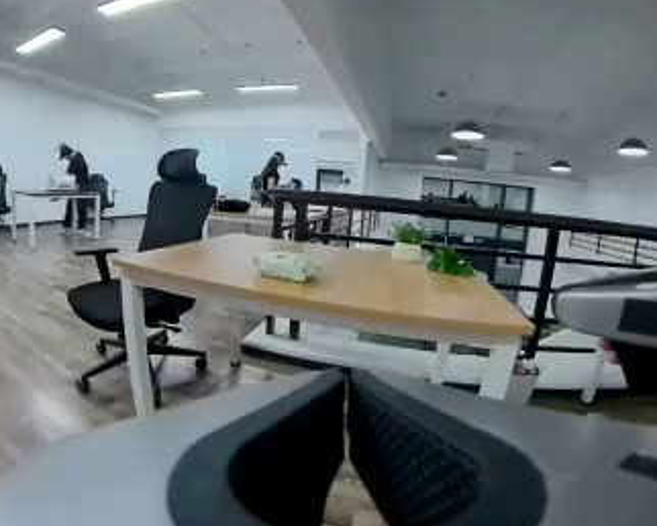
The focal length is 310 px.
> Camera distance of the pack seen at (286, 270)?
roughly 0.87 m
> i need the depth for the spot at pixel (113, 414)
roughly 1.19 m
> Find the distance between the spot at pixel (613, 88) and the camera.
roughly 3.45 m
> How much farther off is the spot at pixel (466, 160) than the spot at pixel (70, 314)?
roughly 5.01 m
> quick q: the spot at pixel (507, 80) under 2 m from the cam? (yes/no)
no
